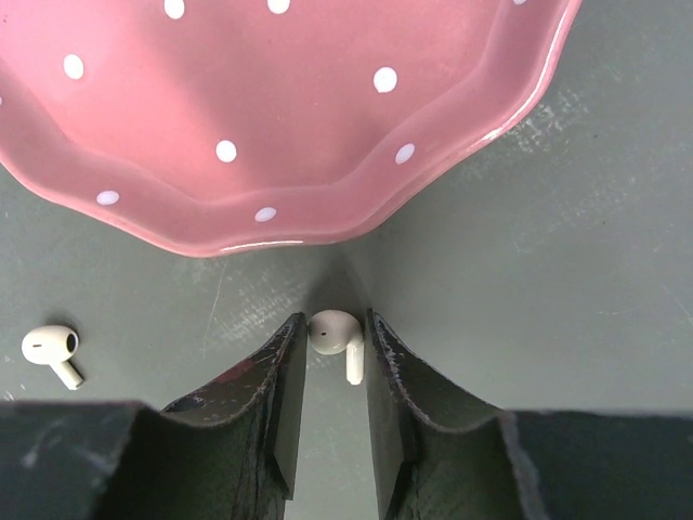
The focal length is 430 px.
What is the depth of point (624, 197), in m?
0.124
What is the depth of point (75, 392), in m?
0.186
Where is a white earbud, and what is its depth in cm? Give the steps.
Location: (51, 346)
Opposite edges: (49, 366), (73, 331)
Apparent size = √((73 - 49)² + (366 - 331)²) = 42 px
Physical size ≈ 1.6 cm
Depth = focal length × physical size / apparent size = 430 × 1.6 / 42 = 16.4 cm
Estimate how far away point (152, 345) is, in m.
0.170
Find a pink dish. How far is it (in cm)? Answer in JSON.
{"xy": [220, 127], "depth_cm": 12.5}
